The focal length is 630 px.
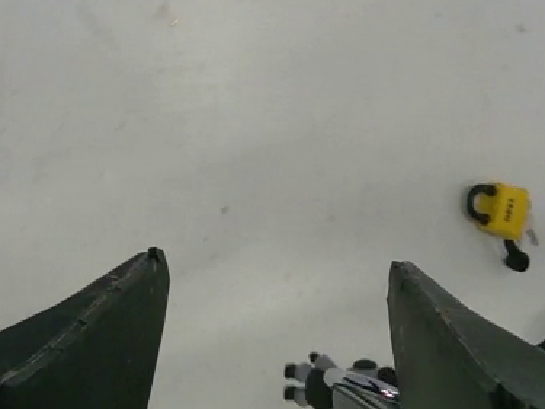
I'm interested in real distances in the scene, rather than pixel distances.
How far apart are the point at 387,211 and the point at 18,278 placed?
0.28 m

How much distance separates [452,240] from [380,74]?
16.3cm

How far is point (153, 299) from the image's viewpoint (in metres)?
0.14

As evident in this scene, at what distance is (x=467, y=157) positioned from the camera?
1.872 ft

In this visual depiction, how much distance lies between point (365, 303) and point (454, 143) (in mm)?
174

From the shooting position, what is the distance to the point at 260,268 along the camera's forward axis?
0.43 metres

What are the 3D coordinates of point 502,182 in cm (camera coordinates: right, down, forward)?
(22.4, -2.1, 60.3)

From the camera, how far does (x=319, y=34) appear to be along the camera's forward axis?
469 mm

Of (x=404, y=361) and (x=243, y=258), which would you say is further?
(x=243, y=258)

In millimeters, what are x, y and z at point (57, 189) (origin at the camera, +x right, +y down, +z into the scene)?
(-119, -8, 353)

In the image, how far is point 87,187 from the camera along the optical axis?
0.36 meters

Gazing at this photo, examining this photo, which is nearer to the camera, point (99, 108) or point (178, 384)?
point (99, 108)

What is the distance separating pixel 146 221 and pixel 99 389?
11.19 inches

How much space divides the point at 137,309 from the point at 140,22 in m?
0.29

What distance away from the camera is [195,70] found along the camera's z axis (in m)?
0.41

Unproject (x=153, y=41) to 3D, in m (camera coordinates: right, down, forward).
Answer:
(-0.073, -0.100, 0.389)

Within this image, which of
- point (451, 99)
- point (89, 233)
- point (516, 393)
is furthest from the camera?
point (451, 99)

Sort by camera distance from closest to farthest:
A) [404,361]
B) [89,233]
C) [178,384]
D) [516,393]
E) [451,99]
[516,393], [404,361], [89,233], [178,384], [451,99]

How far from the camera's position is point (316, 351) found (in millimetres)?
458

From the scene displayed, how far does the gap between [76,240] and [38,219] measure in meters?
0.02

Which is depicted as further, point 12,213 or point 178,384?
point 178,384

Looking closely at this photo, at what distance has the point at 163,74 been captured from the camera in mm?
392

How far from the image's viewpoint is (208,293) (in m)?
0.41
